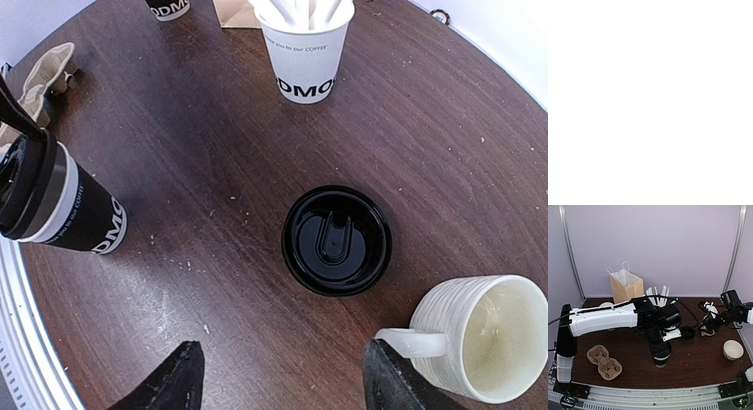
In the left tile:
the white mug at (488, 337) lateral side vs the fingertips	right
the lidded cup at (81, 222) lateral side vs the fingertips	left
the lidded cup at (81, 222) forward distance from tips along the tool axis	4.3 inches
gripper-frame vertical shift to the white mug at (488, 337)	4.2 inches down
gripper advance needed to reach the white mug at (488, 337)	2.7 inches
